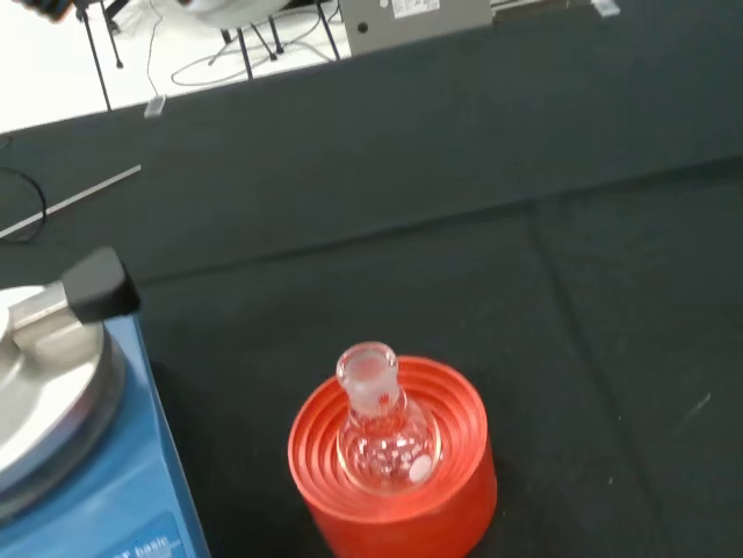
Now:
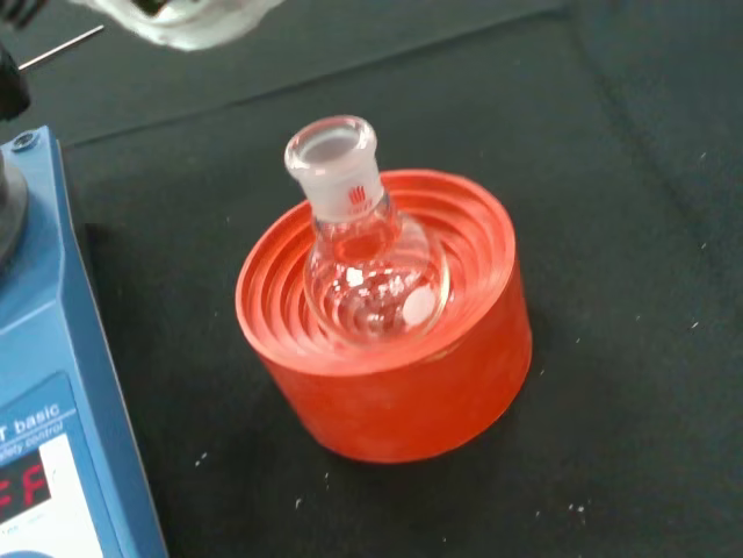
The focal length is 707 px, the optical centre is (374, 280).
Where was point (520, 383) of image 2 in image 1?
[488, 520]
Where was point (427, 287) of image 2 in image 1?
[426, 455]
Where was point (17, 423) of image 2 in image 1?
[137, 549]
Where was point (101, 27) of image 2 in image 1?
[138, 166]
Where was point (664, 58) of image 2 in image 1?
[597, 253]
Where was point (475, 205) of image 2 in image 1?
[459, 390]
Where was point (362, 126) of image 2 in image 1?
[387, 350]
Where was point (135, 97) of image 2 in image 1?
[174, 240]
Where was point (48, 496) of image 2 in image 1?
out of view
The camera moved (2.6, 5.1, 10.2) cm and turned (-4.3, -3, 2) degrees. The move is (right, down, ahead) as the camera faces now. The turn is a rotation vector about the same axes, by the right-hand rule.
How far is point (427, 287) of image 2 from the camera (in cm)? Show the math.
Same point in image 1: (426, 455)
Lens distortion: small
With the camera's turn undone = (426, 455) rotated by (4.3, 3, -2) degrees = (467, 398)
Disparity in y = 398 − 287 = 111 px
Pixels from centre = 398 − 280 = 118 px
Depth = (focal length × move down − pixels from centre × move ahead) ÷ disparity = (707 × 5.1 − 118 × 10.2) ÷ 111 = (3605.7 − 1203.6) ÷ 111 = 2402.1 ÷ 111 = 21.6 cm
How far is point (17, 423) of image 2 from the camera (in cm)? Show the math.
Same point in image 1: (137, 549)
Lens distortion: small
With the camera's turn undone = (137, 549) rotated by (4.3, 3, -2) degrees = (191, 493)
Disparity in x = 191 − 17 = 174 px
Pixels from centre = 191 − 374 = -183 px
Depth = (focal length × move right − pixels from centre × move ahead) ÷ disparity = (707 × 2.6 − (-183) × 10.2) ÷ 174 = (1838.2 − (-1866.6)) ÷ 174 = 3704.8 ÷ 174 = 21.3 cm
